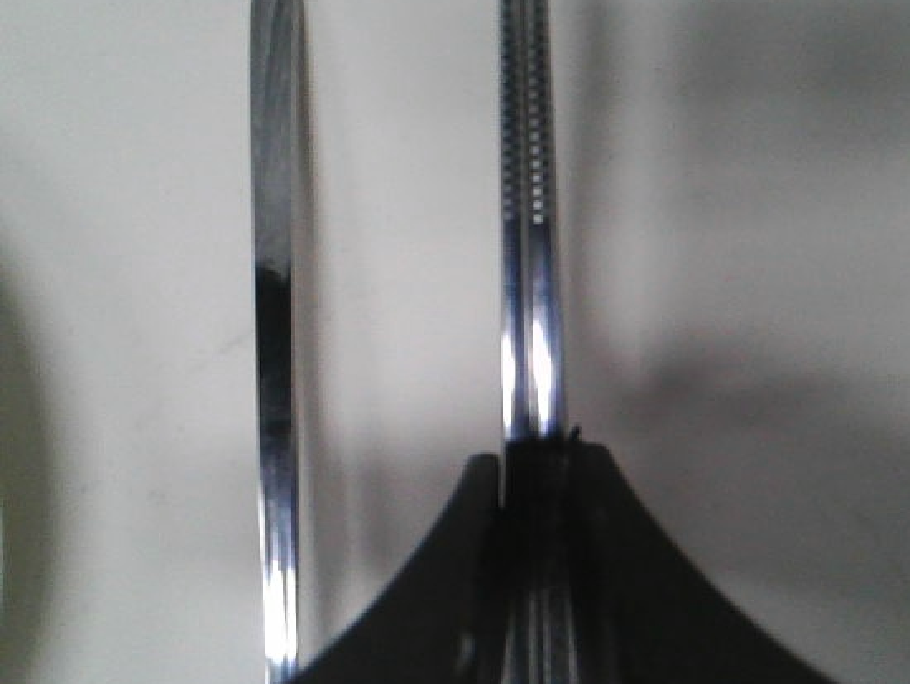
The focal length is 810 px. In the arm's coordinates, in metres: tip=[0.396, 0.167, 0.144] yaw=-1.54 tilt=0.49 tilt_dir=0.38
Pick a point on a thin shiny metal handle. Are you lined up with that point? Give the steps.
Thin shiny metal handle: at (277, 35)
Going straight down, the gripper lands at: (545, 512)
Offset right in the picture: about -0.051 m
Offset up in the picture: about 0.084 m
Picture right, in the arm's axes = (cos(yaw), sin(yaw)) = (cos(-1.54), sin(-1.54)) = (0.031, -1.000)
Picture up, in the arm's axes = (-sin(yaw), cos(yaw)) = (1.000, 0.031)
Move = offset right * picture right + offset up * picture up = -0.051 * (0.031, -1.000) + 0.084 * (1.000, 0.031) = (0.082, 0.054) m
New position = tip + move = (0.396, 0.167) + (0.082, 0.054) = (0.478, 0.221) m
Length of the move = sqrt(0.082^2 + 0.054^2) = 0.098 m
Lined up (within 0.02 m)? 0.098 >= 0.02, so no
